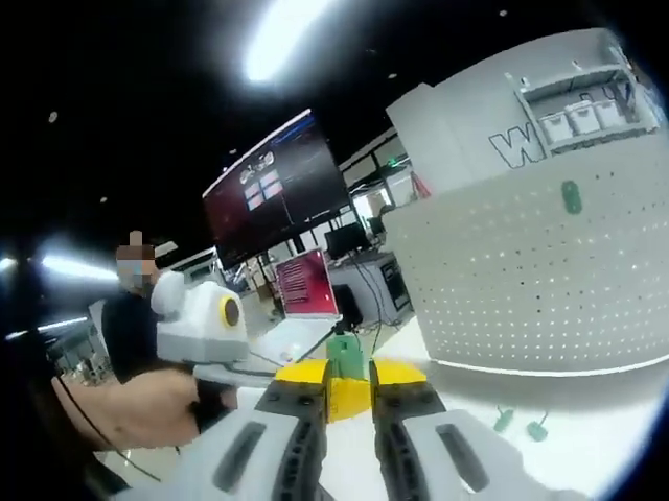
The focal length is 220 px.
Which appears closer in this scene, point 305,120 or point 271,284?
point 305,120

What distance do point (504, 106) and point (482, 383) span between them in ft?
9.24

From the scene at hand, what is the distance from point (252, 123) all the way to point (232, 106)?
0.45 meters

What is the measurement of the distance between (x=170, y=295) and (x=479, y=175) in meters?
2.91

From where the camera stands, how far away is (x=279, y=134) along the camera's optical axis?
2.014 ft

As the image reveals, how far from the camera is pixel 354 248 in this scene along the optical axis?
3.26 metres

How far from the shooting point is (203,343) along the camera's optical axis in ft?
0.39

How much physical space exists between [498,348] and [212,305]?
1.456ft

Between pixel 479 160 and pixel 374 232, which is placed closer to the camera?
pixel 479 160

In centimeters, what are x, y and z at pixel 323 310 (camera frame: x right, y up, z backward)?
(-8.3, -18.7, -75.0)

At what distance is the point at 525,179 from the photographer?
8.18 inches

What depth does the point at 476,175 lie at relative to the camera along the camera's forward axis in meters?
2.26

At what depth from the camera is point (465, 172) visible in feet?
7.54

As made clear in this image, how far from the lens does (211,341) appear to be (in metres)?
0.13

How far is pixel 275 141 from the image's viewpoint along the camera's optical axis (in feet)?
2.04

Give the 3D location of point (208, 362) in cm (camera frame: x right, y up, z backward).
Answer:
(-9.6, -7.4, -11.8)

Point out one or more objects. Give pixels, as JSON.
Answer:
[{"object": "plate", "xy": [545, 271]}]

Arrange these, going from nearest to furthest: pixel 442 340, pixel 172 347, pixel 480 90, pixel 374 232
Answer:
pixel 172 347 → pixel 442 340 → pixel 480 90 → pixel 374 232
